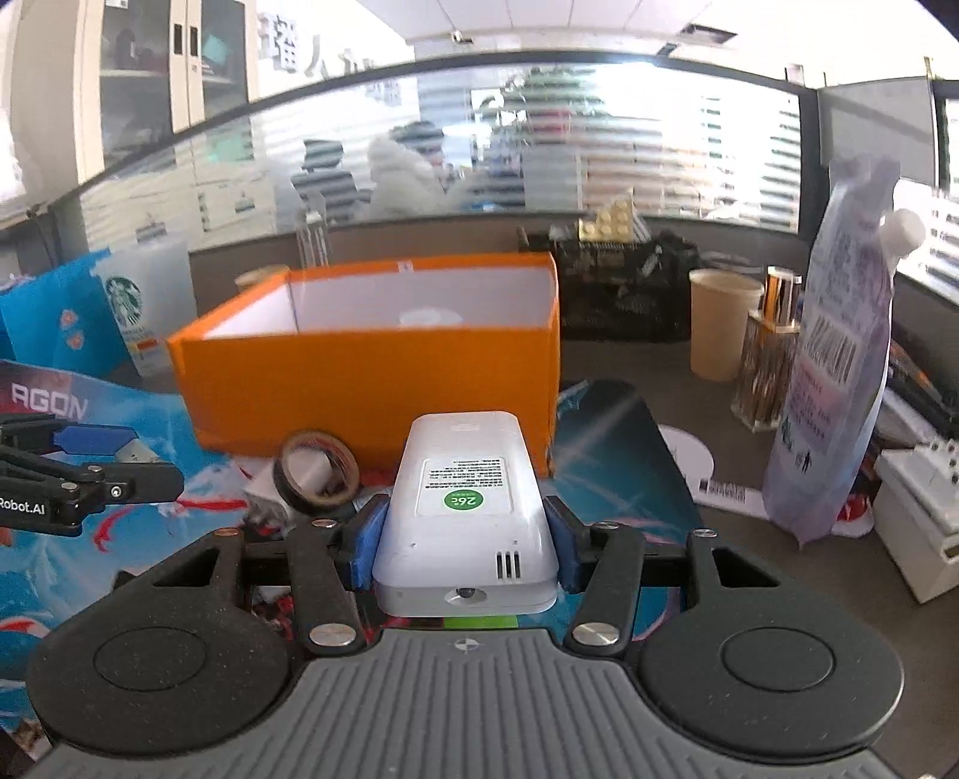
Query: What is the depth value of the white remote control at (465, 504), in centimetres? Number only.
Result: 12.2
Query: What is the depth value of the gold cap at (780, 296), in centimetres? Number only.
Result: 26.5
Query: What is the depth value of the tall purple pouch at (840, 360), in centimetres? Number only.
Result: 16.4
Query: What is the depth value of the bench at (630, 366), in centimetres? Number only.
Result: 42.4
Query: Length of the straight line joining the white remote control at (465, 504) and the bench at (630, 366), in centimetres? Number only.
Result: 35.0
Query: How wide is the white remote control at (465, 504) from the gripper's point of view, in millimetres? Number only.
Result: 43
